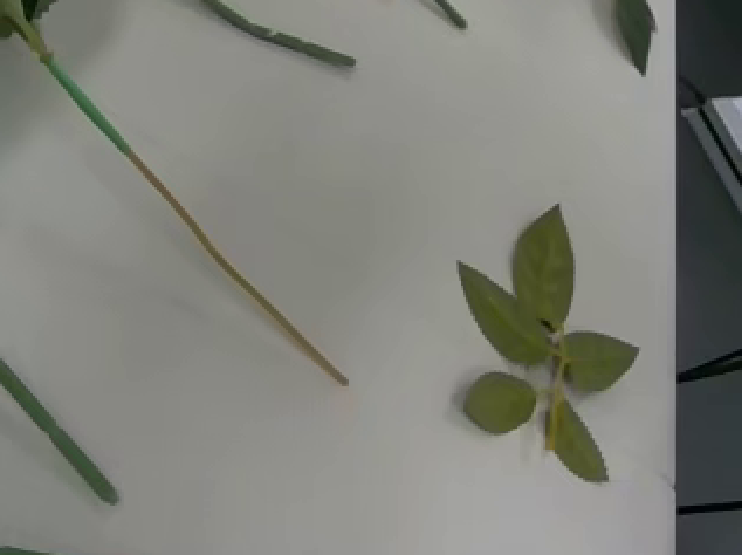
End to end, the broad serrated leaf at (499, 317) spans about 6.0 centimetres.
